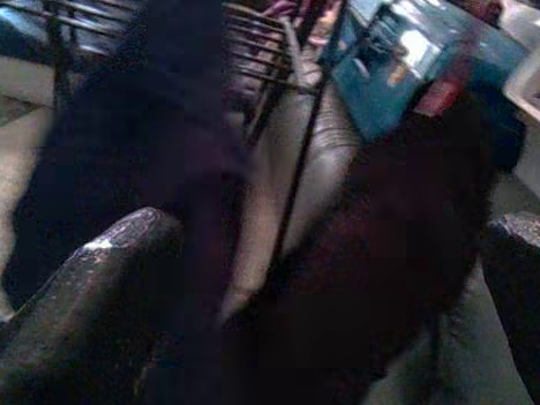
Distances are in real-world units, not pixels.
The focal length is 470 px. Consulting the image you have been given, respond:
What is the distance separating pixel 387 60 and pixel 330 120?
0.165m

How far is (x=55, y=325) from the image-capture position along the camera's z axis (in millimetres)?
63

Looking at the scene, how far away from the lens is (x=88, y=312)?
0.065 metres

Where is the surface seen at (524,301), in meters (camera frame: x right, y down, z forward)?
(0.045, 0.018, 0.082)

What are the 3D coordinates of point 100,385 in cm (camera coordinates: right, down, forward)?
(-2.3, 2.6, 6.7)

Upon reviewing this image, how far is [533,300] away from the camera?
0.079 meters

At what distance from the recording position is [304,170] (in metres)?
0.869

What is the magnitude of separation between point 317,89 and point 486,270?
69.3cm

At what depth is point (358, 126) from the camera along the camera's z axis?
928mm

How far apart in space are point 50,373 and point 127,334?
17 mm

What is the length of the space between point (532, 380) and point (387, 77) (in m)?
0.829

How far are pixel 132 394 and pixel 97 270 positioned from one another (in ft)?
0.072

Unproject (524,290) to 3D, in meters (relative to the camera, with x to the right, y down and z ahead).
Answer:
(0.045, 0.016, 0.082)

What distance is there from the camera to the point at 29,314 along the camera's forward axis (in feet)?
0.215

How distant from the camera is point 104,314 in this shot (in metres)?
0.067

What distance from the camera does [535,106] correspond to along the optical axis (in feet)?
2.275

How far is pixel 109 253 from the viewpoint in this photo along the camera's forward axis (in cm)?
7.6
